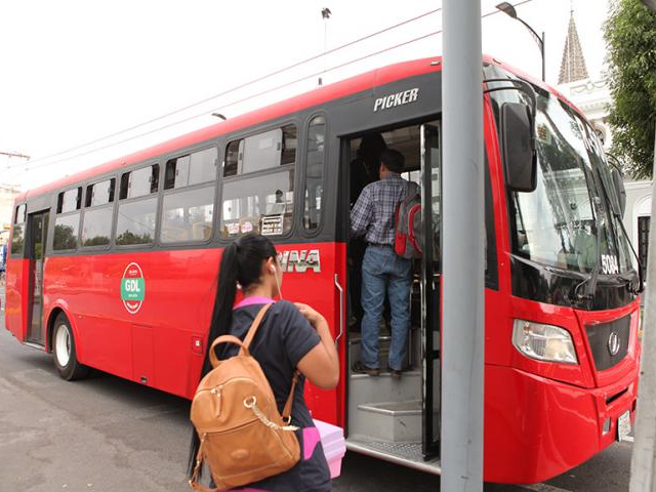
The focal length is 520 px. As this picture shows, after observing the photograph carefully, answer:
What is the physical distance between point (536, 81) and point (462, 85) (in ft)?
4.77

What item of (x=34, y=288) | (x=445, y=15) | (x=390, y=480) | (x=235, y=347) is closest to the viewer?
(x=235, y=347)

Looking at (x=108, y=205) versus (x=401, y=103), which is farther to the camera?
(x=108, y=205)

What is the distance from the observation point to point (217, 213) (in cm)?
525

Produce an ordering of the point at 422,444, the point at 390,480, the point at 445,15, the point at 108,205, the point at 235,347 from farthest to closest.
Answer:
the point at 108,205 > the point at 390,480 > the point at 422,444 > the point at 445,15 > the point at 235,347

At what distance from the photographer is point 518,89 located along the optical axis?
3298 mm

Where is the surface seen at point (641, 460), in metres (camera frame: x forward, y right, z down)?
(1.88, 1.14, 0.78)

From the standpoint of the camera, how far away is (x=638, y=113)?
1183 cm

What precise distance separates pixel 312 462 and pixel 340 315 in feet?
6.68

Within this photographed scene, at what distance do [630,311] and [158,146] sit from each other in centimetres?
530

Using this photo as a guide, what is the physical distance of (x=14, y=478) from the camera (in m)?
4.43

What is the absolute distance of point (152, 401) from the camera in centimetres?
695

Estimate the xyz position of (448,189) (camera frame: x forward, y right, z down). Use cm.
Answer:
(280, 65, -31)

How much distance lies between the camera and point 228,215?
5.14 meters

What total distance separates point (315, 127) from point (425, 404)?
238 centimetres

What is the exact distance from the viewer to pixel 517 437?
303 cm

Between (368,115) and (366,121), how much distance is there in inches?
1.9

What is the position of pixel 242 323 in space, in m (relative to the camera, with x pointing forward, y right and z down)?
(2.06, -0.34, 0.30)

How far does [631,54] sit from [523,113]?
10.7 metres

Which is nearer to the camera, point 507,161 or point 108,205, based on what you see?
point 507,161

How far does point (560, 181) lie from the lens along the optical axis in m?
3.60

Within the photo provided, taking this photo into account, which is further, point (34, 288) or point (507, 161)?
point (34, 288)

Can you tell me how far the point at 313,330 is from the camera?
6.62ft
